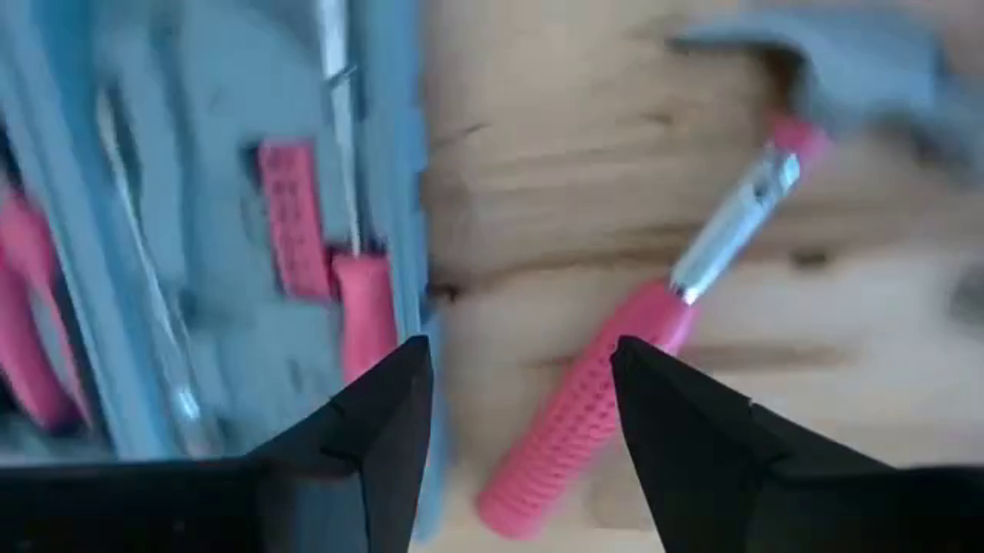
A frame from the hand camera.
Centering the tool tip on the hammer at (877, 79) calls for a sideways translation of eight centimetres to the right.
To center on the dotted pink handle at (575, 424), the arm must translate right.
From the end effector fingertips to the pink screwdriver handle at (360, 271) it is seven centimetres.
Only counting the approach direction, the hammer at (877, 79) is forward of the fingertip plane by three centimetres.
Projected onto the approach axis, the distance from the fingertips to the dotted pink handle at (575, 424) comes to four centimetres.
To line up on the dotted pink handle at (575, 424), the camera view shows the gripper should go down.
